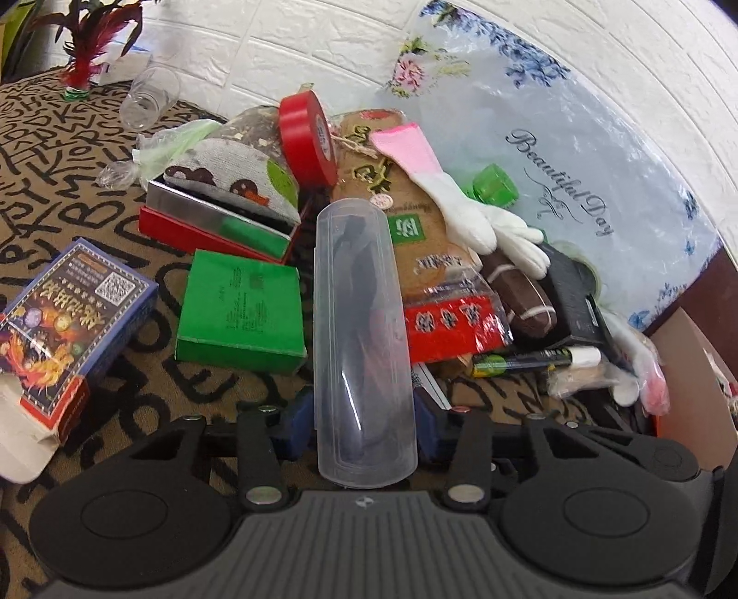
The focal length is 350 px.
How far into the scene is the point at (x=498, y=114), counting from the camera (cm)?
About 30.5 cm
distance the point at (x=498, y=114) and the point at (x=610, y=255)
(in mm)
About 217 mm
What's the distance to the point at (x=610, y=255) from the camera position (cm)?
About 34.1 cm
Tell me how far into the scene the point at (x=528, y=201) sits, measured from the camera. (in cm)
About 34.8 cm
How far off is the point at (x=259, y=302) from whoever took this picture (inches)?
About 6.5 in
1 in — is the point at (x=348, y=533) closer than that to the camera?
No
